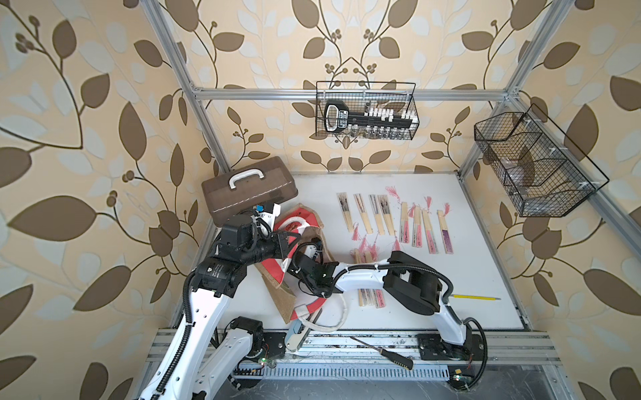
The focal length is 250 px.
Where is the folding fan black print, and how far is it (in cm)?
(342, 197), 112.1 cm
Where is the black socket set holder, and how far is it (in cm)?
(338, 118), 84.9 cm
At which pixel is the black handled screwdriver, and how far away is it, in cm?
(406, 363), 70.6 cm
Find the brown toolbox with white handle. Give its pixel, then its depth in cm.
(270, 182), 91.0 cm
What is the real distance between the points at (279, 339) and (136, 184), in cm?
61.9
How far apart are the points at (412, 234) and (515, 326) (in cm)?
42.7
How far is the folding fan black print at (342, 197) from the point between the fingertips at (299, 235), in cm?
46.1
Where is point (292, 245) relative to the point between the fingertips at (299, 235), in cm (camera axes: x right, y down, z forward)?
-1.5, 2.1, -3.1
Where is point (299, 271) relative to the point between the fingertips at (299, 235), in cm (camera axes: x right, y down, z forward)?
0.3, 9.2, -2.6
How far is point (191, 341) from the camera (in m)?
0.415
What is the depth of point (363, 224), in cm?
103.1
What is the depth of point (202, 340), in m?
0.427
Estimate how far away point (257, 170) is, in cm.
94.6
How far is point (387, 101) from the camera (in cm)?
94.7
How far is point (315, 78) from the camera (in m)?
0.903
